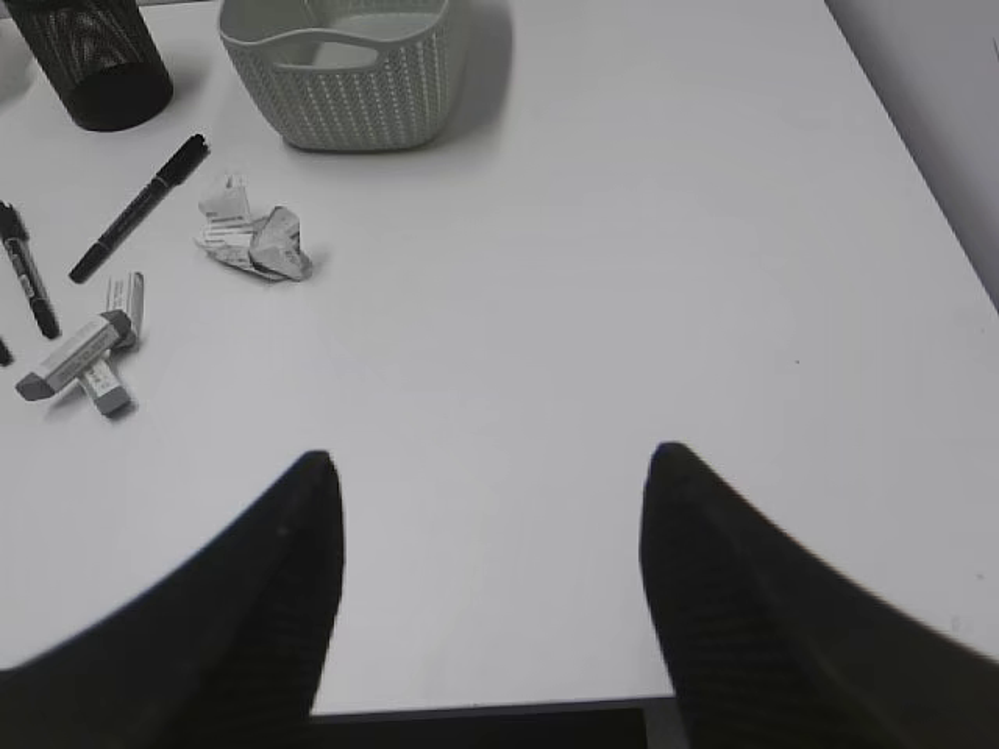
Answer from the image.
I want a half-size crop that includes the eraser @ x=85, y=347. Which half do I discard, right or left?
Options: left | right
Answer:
right
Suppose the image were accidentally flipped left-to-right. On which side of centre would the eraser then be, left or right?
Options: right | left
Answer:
right
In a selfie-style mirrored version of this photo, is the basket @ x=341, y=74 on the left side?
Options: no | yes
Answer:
no
